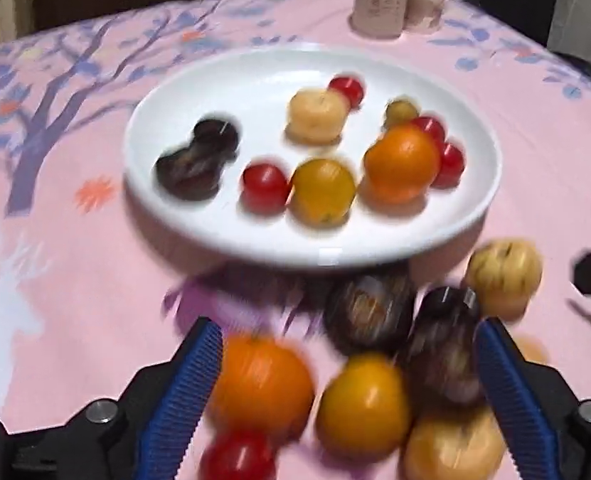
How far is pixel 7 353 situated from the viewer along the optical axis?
191 mm

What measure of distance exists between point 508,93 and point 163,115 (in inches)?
13.49

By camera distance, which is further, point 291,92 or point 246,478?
point 291,92

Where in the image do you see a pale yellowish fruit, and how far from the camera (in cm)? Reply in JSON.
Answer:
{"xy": [315, 114], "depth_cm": 29.0}

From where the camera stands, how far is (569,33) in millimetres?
1381

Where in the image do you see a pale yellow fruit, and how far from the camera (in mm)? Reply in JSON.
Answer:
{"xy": [503, 276], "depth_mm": 201}

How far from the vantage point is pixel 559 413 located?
0.234 feet

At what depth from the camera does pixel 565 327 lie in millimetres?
212

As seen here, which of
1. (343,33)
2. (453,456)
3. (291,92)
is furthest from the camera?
(343,33)

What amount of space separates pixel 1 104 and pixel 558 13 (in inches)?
75.21

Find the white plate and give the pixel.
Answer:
[183,212]

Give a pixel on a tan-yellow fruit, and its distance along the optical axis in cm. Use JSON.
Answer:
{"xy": [454, 454], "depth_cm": 14.2}

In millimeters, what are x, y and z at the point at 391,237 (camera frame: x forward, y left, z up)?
(248, -55, 1)

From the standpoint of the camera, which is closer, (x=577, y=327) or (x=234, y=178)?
(x=577, y=327)

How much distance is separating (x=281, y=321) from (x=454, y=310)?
0.279 ft

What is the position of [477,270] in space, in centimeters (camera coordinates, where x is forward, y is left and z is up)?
(21.1, -9.3, -1.7)

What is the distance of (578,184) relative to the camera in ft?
0.989

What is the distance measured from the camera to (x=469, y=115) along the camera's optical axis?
1.008 feet

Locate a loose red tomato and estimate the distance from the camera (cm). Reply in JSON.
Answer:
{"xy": [238, 468], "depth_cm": 14.4}

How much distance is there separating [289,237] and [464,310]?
0.341ft

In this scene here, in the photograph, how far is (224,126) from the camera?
27.9 cm

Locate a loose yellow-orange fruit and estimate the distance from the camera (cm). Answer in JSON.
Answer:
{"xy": [365, 404], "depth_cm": 15.5}

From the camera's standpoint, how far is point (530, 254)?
0.665 feet
